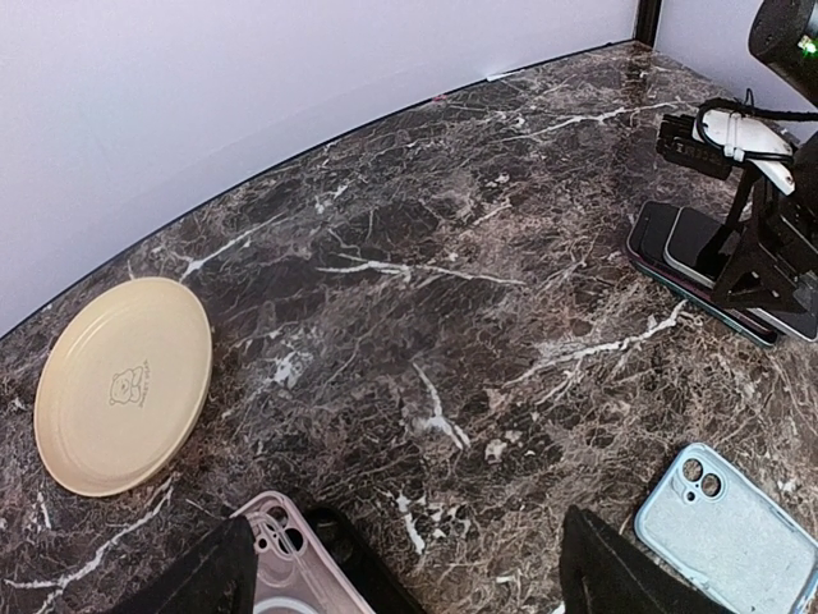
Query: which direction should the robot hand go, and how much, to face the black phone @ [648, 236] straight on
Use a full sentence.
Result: The end effector points straight at the black phone @ [648, 236] after shifting 19.6cm right and 1.4cm up.
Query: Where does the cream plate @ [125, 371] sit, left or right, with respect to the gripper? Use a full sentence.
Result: The side of the gripper that the cream plate is on is the left.
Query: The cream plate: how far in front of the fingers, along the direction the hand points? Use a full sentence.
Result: Projected onto the approach axis, the distance from the fingertips to the cream plate comes to 21.6cm.
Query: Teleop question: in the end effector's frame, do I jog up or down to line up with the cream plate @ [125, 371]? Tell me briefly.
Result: Move the gripper down.
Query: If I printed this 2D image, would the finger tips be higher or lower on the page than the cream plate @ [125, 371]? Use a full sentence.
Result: The finger tips are lower in the 2D image.
